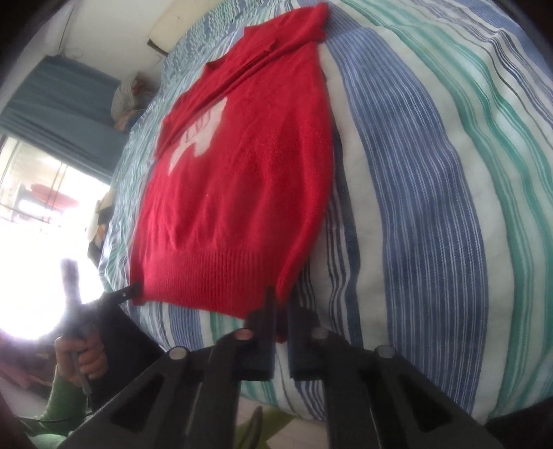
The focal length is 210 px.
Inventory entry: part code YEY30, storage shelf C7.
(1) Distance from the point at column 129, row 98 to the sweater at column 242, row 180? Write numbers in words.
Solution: two hundred forty-one centimetres
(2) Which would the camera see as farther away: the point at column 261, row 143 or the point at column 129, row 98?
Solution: the point at column 129, row 98
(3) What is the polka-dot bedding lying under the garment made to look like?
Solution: It's striped, not polka-dot.
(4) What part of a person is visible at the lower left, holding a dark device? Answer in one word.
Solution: Hand
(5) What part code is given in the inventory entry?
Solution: The part code is YEY30.
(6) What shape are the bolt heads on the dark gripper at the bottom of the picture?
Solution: The bolt heads are round.
